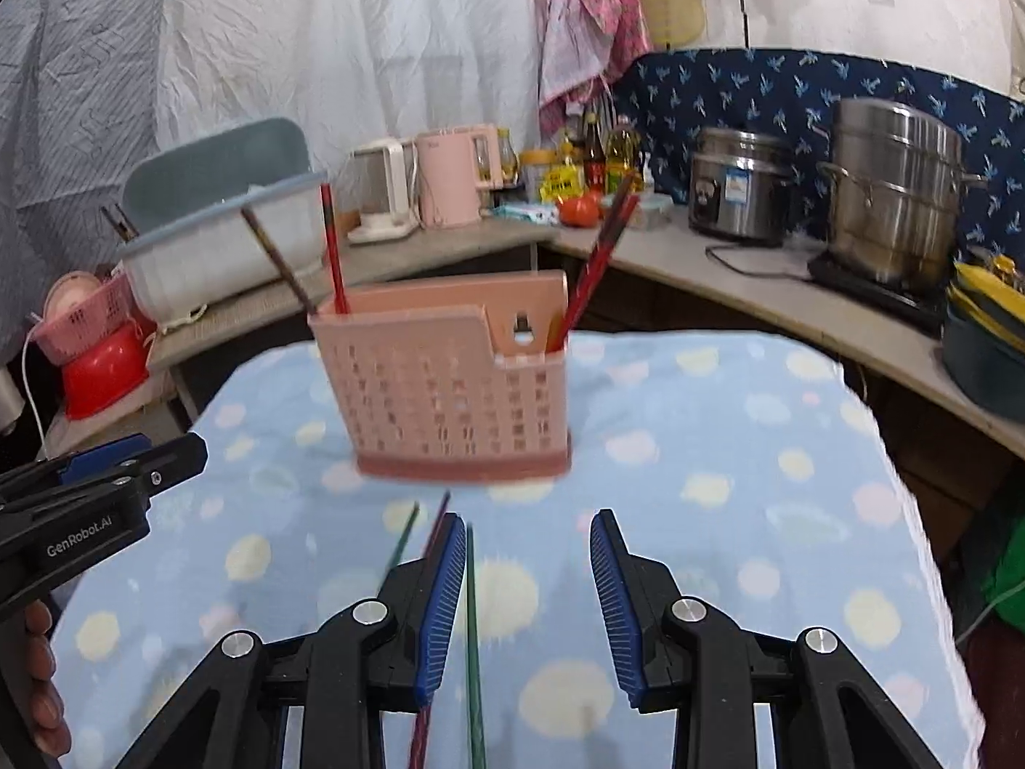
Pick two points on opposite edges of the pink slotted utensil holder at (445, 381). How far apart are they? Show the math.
Actual size ≈ 16.1 cm
Edges: (435, 280), (451, 481)
Size in the image = sqrt((451 - 435)^2 + (481 - 280)^2) = 202 px
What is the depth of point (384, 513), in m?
0.339
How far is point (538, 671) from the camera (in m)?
0.230
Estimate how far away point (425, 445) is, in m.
0.352
